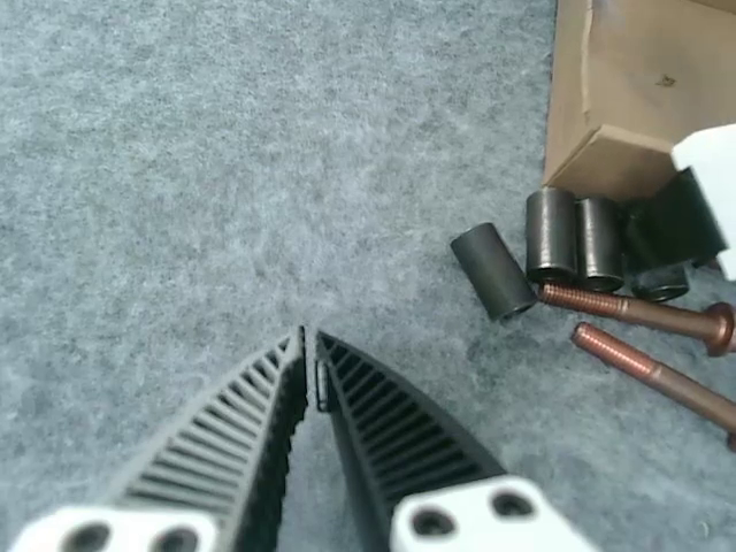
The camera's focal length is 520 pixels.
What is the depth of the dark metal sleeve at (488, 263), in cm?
17.3
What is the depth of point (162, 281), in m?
0.175
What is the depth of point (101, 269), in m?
0.174
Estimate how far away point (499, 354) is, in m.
0.181
